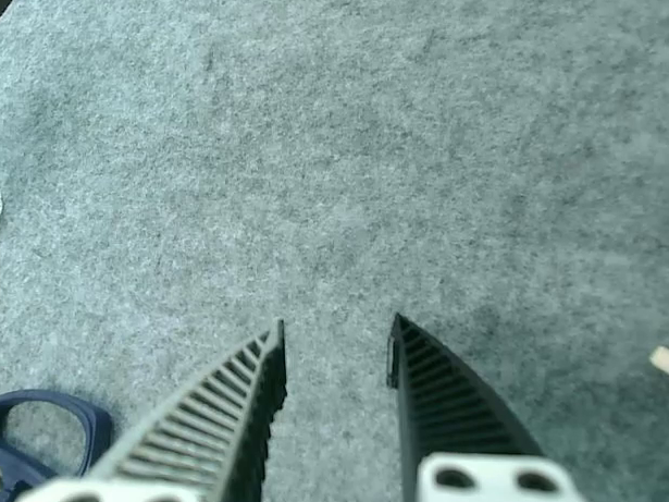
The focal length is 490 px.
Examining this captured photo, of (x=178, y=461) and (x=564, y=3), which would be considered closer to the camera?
(x=178, y=461)

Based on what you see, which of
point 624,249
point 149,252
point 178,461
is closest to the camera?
point 178,461

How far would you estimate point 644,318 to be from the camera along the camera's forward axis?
14.7 centimetres

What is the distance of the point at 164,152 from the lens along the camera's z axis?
228 millimetres

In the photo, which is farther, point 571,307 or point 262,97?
point 262,97

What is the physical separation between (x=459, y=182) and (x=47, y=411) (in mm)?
188

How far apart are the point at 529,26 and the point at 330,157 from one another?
0.288 feet

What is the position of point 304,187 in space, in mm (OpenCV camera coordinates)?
(-12, -25, 197)

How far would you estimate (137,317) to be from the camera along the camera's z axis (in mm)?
205

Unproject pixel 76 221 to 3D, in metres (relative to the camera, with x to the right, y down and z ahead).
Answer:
(-0.122, -0.014, 0.234)

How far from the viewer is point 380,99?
0.197 metres

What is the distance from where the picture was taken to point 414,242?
0.175 meters

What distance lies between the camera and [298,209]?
194mm

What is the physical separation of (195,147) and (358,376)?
12.6 cm

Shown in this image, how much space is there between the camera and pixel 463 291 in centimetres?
16.5

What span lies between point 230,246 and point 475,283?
3.81 inches

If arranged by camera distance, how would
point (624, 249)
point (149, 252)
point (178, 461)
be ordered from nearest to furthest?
1. point (178, 461)
2. point (624, 249)
3. point (149, 252)

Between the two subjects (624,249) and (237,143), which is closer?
(624,249)

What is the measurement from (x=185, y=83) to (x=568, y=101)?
168mm

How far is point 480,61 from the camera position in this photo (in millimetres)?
186

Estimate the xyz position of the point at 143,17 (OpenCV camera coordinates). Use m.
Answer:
(-0.102, -0.124, 0.262)

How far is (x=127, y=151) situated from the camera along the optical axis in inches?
9.29

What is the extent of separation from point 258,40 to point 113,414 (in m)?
0.173
